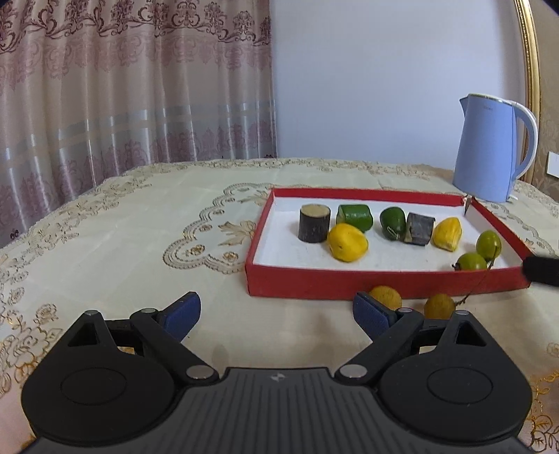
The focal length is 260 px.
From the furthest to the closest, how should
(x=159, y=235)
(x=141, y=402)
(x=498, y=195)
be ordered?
(x=498, y=195) > (x=159, y=235) > (x=141, y=402)

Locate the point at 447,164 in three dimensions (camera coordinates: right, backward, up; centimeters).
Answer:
(85.5, -108.6, 34.1)

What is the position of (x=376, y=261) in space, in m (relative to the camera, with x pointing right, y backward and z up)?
(0.103, -0.259, -0.031)

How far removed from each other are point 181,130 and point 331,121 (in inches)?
29.05

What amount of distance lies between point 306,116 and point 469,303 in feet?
4.201

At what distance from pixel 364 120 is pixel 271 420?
1342 mm

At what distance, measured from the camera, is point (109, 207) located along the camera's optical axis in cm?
42.4

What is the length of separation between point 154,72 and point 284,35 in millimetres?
741

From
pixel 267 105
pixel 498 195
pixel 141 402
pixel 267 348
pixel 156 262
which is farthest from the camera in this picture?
pixel 267 105

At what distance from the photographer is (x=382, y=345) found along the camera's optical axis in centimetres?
6.9

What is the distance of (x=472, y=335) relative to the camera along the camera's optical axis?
6.8 cm

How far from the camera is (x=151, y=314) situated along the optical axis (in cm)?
9.4

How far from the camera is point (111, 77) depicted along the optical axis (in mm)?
663

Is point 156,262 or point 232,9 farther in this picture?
point 232,9

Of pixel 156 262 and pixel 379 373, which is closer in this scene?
pixel 379 373

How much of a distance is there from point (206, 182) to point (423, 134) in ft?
3.568

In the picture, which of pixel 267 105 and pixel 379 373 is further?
pixel 267 105

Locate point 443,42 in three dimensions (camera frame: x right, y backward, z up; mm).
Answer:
(797, -815, 914)

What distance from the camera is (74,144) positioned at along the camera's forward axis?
0.604 m

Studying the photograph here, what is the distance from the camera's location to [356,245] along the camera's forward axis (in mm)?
254

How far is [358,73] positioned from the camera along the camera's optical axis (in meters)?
1.068

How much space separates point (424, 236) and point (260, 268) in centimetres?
19.5

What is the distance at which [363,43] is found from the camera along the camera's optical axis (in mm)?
982
